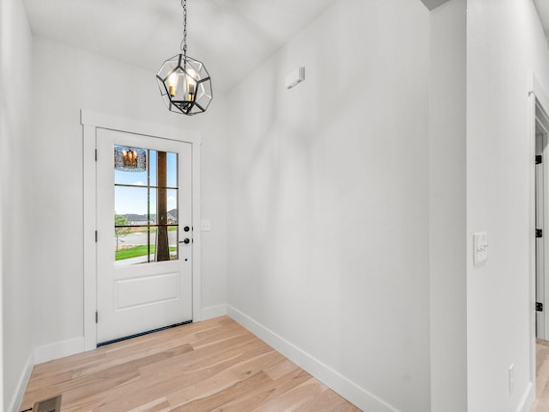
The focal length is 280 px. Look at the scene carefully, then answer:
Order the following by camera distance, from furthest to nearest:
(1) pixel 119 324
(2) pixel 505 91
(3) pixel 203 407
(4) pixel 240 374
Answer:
(1) pixel 119 324 → (4) pixel 240 374 → (3) pixel 203 407 → (2) pixel 505 91

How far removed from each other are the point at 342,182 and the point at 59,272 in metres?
2.53

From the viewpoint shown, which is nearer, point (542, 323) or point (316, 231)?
point (316, 231)

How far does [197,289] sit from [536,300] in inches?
135

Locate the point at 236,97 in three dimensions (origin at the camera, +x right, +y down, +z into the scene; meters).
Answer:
(-0.44, -1.25, 3.25)

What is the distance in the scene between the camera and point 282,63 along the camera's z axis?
2553 mm

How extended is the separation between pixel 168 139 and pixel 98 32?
1.06 meters

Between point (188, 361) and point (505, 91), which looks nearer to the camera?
point (505, 91)

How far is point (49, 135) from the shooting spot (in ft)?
7.90

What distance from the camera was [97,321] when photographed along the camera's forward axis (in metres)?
2.60

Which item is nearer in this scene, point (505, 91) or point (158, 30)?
point (505, 91)

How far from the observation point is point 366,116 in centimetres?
181

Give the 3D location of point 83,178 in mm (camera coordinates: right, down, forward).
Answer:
(-1765, -250, 2556)

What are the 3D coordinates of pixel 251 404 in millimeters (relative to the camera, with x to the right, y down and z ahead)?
(-154, 1314, 1856)

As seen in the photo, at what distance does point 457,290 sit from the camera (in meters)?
0.98

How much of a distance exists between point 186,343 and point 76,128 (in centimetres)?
224

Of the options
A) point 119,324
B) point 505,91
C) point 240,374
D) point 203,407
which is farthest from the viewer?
point 119,324

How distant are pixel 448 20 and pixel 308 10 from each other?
139cm

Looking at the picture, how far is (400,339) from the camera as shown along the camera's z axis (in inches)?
64.0

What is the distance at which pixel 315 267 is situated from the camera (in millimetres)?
2186

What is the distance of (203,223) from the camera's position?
128 inches

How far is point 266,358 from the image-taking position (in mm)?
2421

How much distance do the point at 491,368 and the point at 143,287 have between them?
280cm
